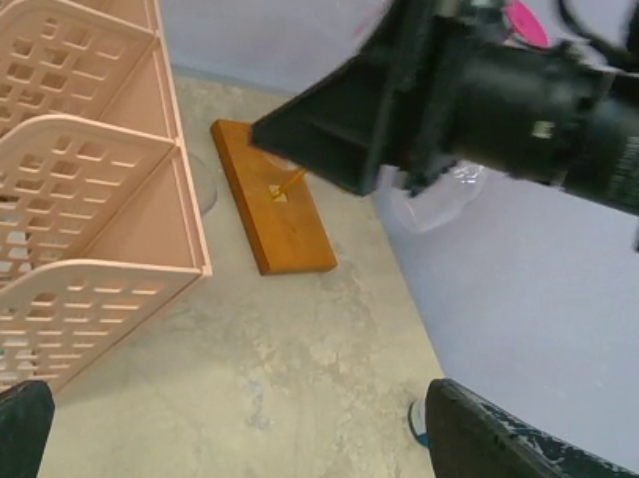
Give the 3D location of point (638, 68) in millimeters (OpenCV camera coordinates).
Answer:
(124, -66, 254)

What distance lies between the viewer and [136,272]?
0.289 meters

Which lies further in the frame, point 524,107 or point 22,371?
point 22,371

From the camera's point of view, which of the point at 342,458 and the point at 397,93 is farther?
the point at 342,458

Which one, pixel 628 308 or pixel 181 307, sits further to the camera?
pixel 628 308

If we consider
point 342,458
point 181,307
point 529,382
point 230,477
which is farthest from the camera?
point 529,382

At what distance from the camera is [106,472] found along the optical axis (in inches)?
19.44

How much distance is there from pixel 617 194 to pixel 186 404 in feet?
1.440

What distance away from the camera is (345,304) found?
813mm

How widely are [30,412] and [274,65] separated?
0.841 meters

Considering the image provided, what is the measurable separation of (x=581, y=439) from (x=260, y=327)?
1.450 ft

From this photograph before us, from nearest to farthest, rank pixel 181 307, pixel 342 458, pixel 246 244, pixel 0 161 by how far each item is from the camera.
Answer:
pixel 0 161 → pixel 181 307 → pixel 342 458 → pixel 246 244

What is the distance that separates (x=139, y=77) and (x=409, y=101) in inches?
7.41

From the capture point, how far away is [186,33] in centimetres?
78.9

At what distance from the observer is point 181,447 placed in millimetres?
553

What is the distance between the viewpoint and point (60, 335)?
0.335 metres

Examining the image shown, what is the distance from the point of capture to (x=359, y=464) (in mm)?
694

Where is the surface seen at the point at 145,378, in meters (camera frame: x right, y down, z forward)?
(-0.165, 0.132, 0.563)

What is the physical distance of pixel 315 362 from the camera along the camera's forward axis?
72.4 cm

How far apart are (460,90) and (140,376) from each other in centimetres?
41.3

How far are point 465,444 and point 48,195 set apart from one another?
305mm

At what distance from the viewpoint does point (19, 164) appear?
0.318 meters

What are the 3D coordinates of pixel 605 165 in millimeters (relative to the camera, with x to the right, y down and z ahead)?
(118, -30, 266)
